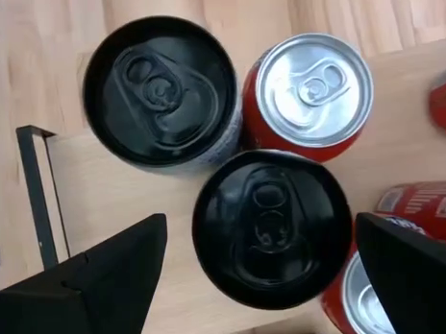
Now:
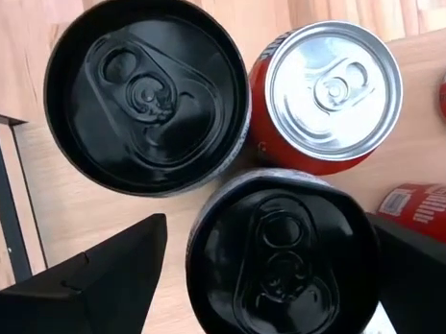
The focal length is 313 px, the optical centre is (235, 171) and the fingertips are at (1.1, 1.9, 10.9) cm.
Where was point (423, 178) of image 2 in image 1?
[418, 179]
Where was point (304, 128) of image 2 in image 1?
[290, 121]
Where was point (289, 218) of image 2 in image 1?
[275, 184]
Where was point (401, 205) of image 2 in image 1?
[395, 202]
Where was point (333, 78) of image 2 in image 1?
[312, 79]
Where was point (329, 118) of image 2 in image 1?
[311, 112]
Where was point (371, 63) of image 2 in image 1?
[345, 66]
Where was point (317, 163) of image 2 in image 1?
[303, 151]
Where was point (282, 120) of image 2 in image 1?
[271, 115]
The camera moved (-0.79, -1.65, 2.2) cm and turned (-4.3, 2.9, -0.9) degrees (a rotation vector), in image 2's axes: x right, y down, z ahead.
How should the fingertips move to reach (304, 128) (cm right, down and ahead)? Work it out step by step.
In image 1: (290, 121)
Lens distortion: small
With the camera's turn undone = (290, 121) rotated by (4.3, -2.9, 0.9) degrees = (275, 98)
Disparity in y = 98 - 128 = -30 px
Pixels from centre = 98 - 171 = -73 px
Depth = (focal length * move down - pixels from centre * move ahead) / disparity = (313 * (-1.65) - (-73) * 2.2) / (-30) = (-516.45 - (-160.6)) / (-30) = -355.85 / (-30) = 11.9 cm
Right of the camera = (x - centre x) * depth / focal length = (304 - 235) * 11.9 / 313 = 2.6 cm
Down from the camera = (y - centre y) * depth / focal length = (128 - 171) * 11.9 / 313 = -1.6 cm
From the fingertips = (right, down, depth) - fingertips = (2.6, -1.6, 11.9) - (1.1, 1.9, 10.9) = (1.5, -3.5, 1.0) cm
Is that point where the fingertips would close? no
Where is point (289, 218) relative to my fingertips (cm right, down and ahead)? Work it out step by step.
In image 1: (275, 184)
Lens distortion: small
With the camera's turn undone = (275, 184) rotated by (4.3, -2.9, 0.9) degrees = (259, 161)
Disparity in y = 161 - 218 = -57 px
Pixels from centre = 161 - 171 = -10 px
Depth = (focal length * move down - pixels from centre * move ahead) / disparity = (313 * (-1.65) - (-10) * 2.2) / (-57) = (-516.45 - (-22)) / (-57) = -494.45 / (-57) = 8.7 cm
Right of the camera = (x - centre x) * depth / focal length = (289 - 235) * 8.7 / 313 = 1.5 cm
Down from the camera = (y - centre y) * depth / focal length = (218 - 171) * 8.7 / 313 = 1.3 cm
From the fingertips = (right, down, depth) - fingertips = (1.5, 1.3, 8.7) - (1.1, 1.9, 10.9) = (0.4, -0.6, -2.2) cm
Is that point where the fingertips would close? maybe
